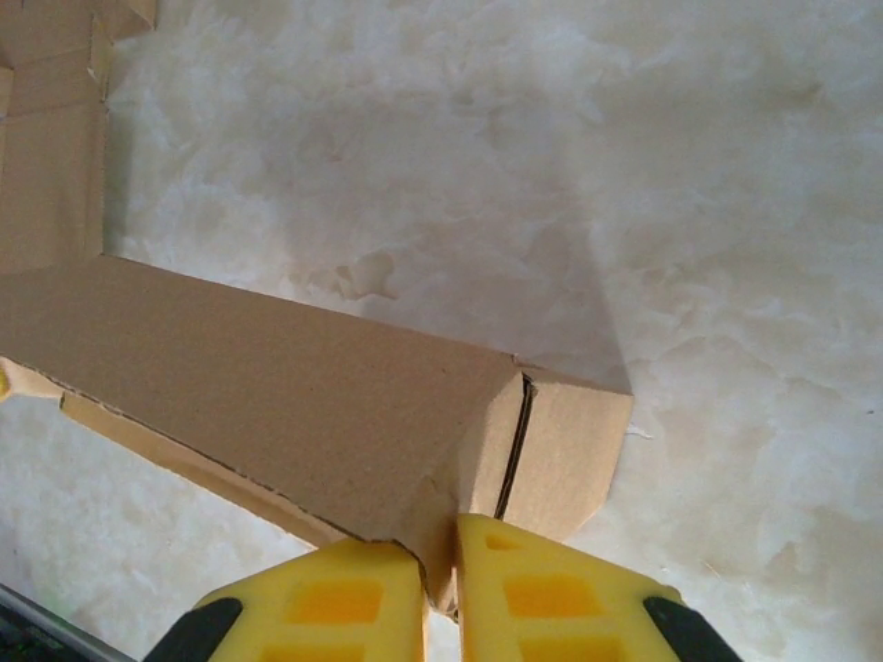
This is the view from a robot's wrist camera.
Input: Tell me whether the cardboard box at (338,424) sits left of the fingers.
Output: Yes.
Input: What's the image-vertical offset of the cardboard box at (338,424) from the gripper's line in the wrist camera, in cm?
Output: Up by 1.9cm.
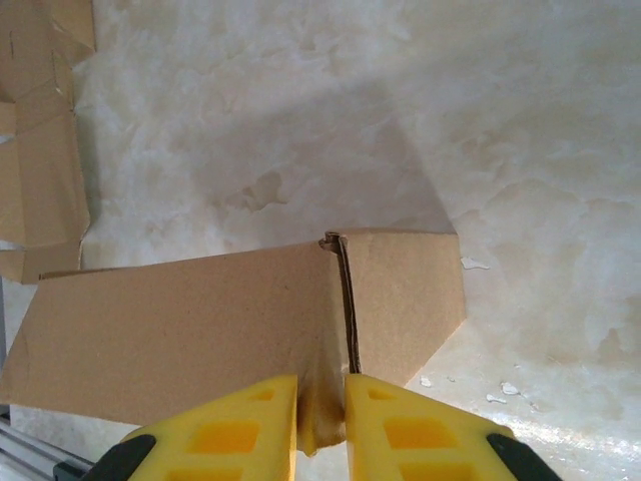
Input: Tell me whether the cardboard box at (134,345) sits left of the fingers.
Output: Yes.
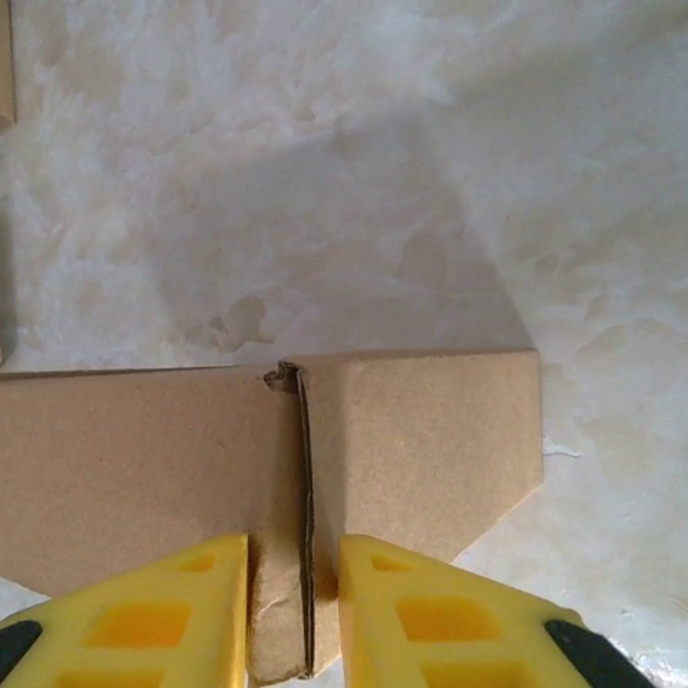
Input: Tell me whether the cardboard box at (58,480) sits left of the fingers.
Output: Yes.
